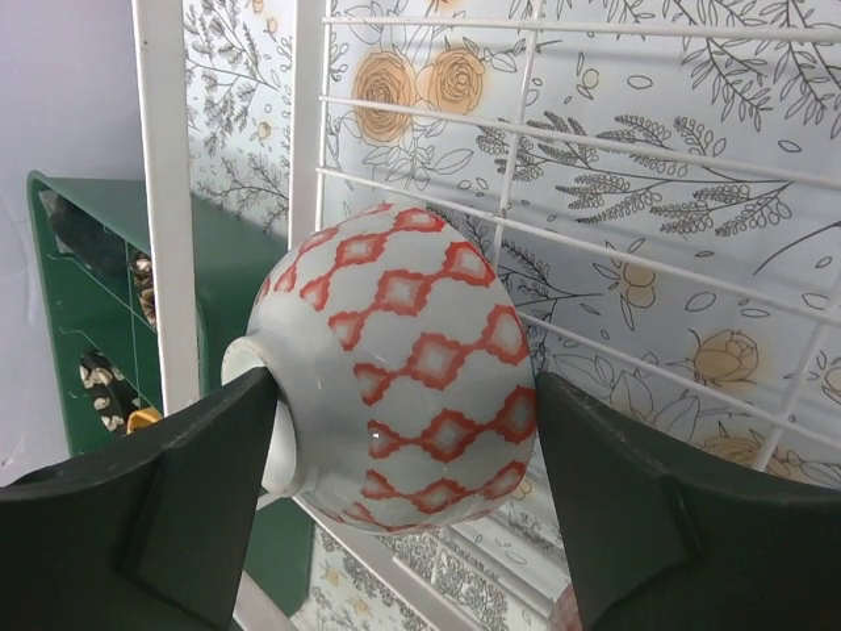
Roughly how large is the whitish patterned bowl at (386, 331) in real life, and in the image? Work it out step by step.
Actual size ≈ 8.9 cm
Edges: (324, 229), (439, 526)
Size in the image = √((439 − 324)² + (526 − 229)²) = 318 px
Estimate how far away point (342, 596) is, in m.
0.356
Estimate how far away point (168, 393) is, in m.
0.190
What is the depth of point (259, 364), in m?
0.144
